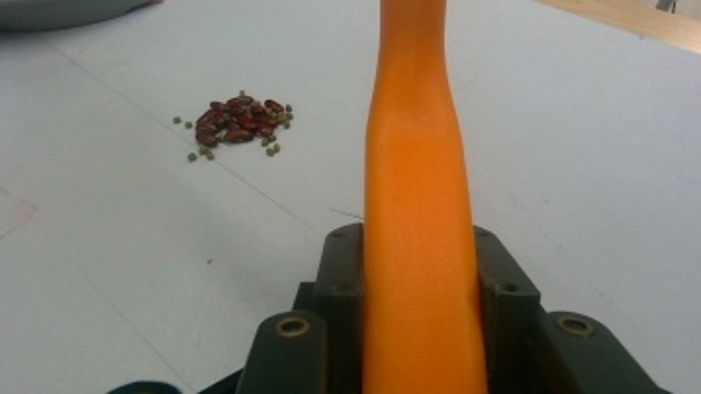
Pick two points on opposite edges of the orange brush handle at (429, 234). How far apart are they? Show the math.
Real size ≈ 2.3 cm
Endpoints: (365, 237), (473, 233)
Size in the image = sqrt((473 - 365)^2 + (237 - 233)^2) = 108 px
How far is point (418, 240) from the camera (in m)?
0.088
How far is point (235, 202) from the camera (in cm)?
23.5
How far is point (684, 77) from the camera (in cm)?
30.2
